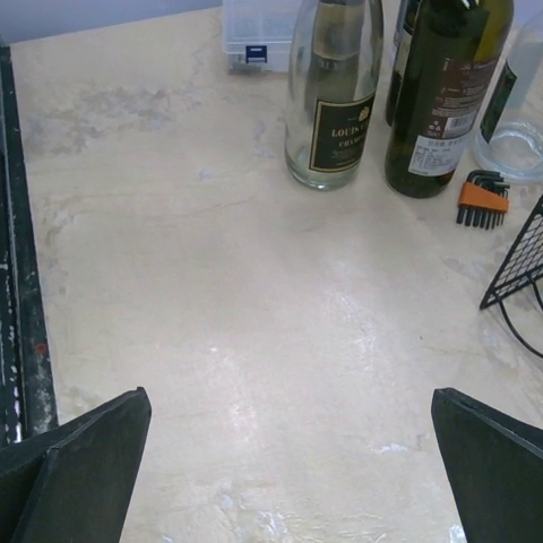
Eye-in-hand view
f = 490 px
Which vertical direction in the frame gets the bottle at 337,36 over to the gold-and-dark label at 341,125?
Down
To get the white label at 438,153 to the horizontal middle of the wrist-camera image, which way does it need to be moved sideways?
Left
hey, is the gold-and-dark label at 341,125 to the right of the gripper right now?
Yes
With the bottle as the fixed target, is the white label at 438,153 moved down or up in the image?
Up
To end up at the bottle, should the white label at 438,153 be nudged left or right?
Left
